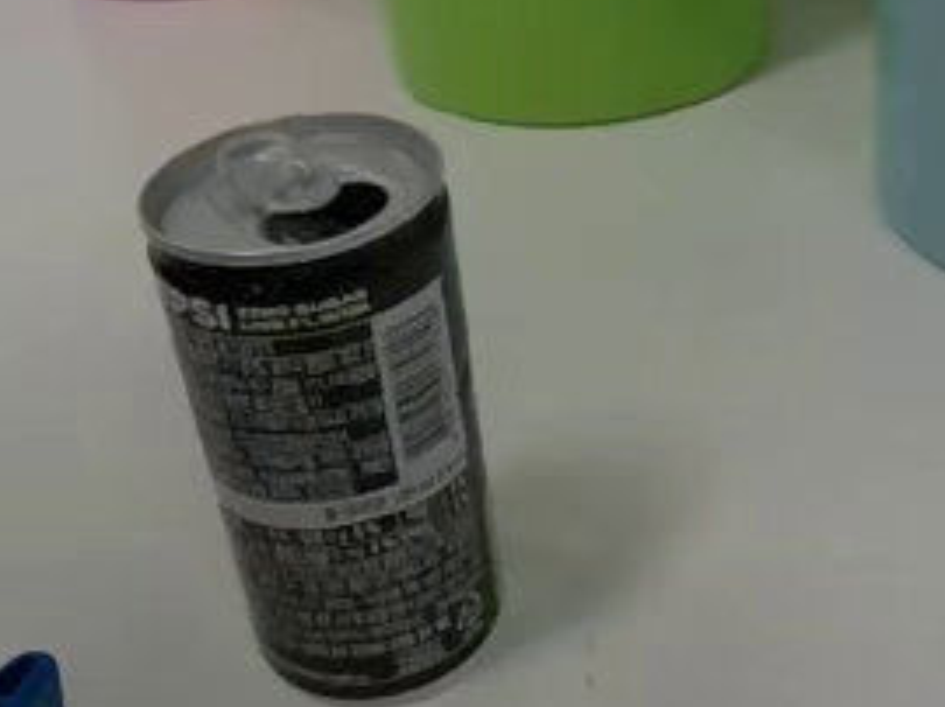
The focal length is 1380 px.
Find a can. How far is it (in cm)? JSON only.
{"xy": [323, 414], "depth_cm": 23.1}
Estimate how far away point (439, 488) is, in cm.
25.1
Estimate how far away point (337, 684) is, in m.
0.267
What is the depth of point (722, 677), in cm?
26.9
